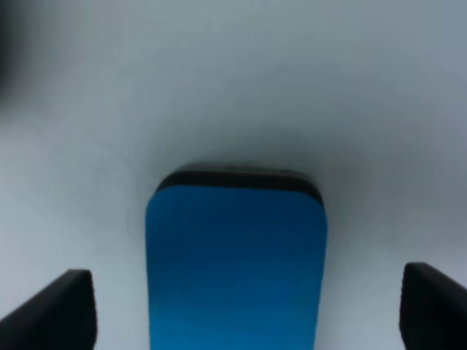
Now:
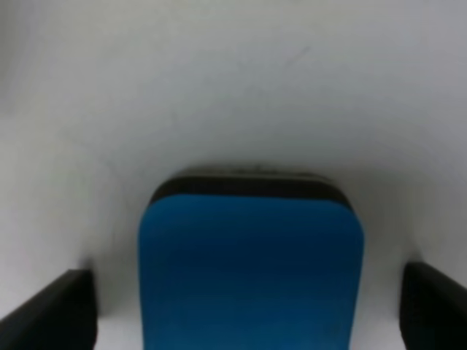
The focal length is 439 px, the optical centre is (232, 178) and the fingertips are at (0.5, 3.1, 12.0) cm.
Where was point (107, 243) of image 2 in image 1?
[123, 224]
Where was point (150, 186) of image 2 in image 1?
[157, 178]
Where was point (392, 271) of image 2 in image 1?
[354, 250]
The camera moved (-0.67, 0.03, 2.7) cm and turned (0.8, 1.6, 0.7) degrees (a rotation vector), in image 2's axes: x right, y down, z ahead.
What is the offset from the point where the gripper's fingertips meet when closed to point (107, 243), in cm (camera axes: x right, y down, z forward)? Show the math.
Match in image 1: (123, 224)
Lens distortion: small
Without the rotation = (123, 224) rotated by (-0.8, -1.6, -0.7) degrees = (110, 232)
Disparity in y = 232 - 243 = -11 px
Pixels from centre = 232 - 178 = 54 px
Depth = (focal length × move down - pixels from centre × move ahead) / disparity = (439 × 0.03 - 54 × 2.7) / (-11) = (13.17 - 145.8) / (-11) = -132.63 / (-11) = 12.1 cm
Right of the camera = (x - centre x) × depth / focal length = (107 - 232) × 12.1 / 439 = -3.4 cm
Down from the camera = (y - centre y) × depth / focal length = (243 - 178) × 12.1 / 439 = 1.8 cm
Offset = (right, down, depth) - fingertips = (-3.4, 1.8, 12.1) - (0.5, 3.1, 12.0) = (-3.9, -1.3, 0.1) cm
Is that point where the fingertips would close? maybe
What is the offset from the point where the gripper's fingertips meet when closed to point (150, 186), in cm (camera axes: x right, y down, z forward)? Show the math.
Match in image 1: (157, 178)
Lens distortion: small
Without the rotation = (157, 178) rotated by (-0.8, -1.6, -0.7) degrees = (144, 185)
Disparity in x = 144 - 150 = -6 px, too small to triangulate
Estimated depth ≈ 11.4 cm
Right of the camera = (x - centre x) × depth / focal length = (150 - 232) × 11.4 / 439 = -2.1 cm
Down from the camera = (y - centre y) × depth / focal length = (186 - 178) × 11.4 / 439 = 0.2 cm
Offset = (right, down, depth) - fingertips = (-2.1, 0.2, 11.4) - (0.5, 3.1, 12.0) = (-2.6, -2.9, -0.6) cm
Is that point where the fingertips would close? no
